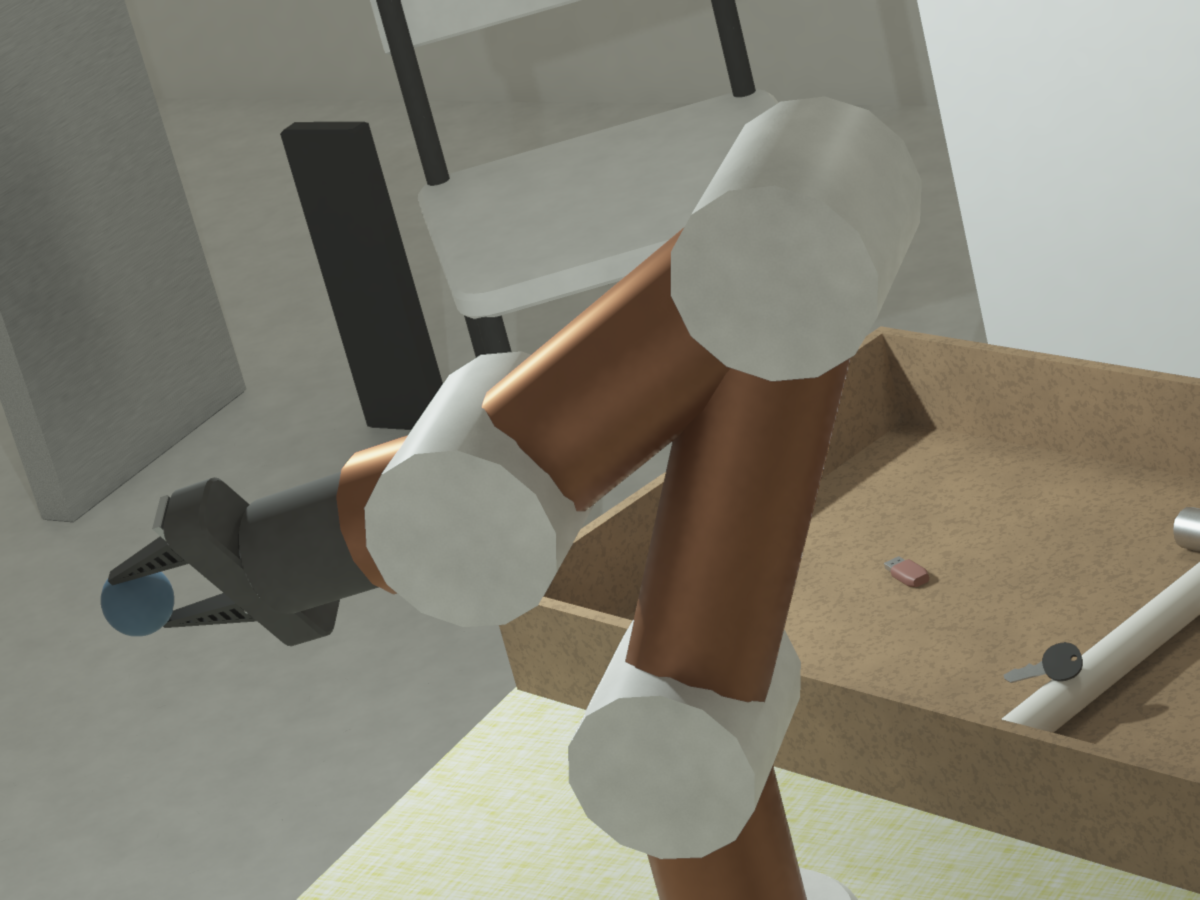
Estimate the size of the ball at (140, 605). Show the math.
Real size ≈ 3.8 cm
Edges: (102, 610), (174, 601)
Apparent size = sqrt((174 - 102)^2 + (610 - 601)^2) = 73 px
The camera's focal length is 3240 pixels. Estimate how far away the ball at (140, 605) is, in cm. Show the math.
Distance from the camera = focal length * real size / apparent size = 3240 * 3.8 / 73 = 168.7 cm
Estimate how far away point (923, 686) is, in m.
2.006
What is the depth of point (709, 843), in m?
1.665
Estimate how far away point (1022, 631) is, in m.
2.037
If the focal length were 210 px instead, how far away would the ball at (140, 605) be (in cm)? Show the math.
Distance from the camera = focal length * real size / apparent size = 210 * 3.8 / 73 = 10.9 cm
